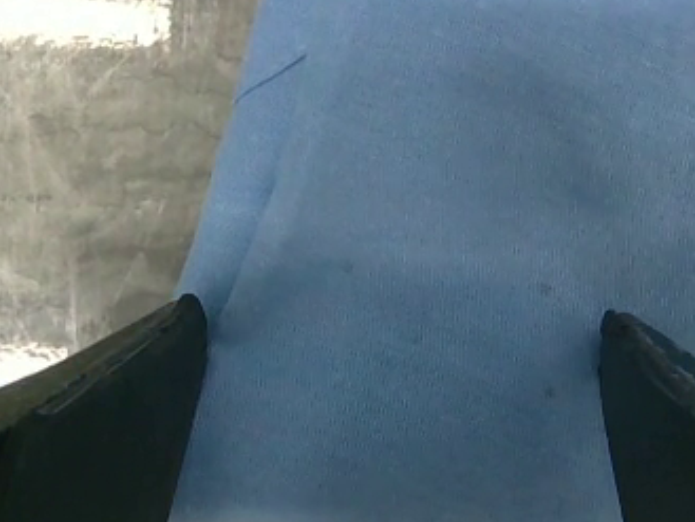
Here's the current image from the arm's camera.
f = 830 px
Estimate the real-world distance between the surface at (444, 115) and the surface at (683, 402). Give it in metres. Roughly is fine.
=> My estimate is 0.08 metres.
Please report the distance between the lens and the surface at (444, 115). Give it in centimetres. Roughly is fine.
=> About 16 centimetres from the camera.
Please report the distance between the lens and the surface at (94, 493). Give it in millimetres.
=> Approximately 109 millimetres.
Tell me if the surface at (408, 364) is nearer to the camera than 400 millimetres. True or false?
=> true
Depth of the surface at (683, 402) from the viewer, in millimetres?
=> About 98 millimetres from the camera.
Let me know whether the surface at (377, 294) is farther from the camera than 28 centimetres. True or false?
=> false
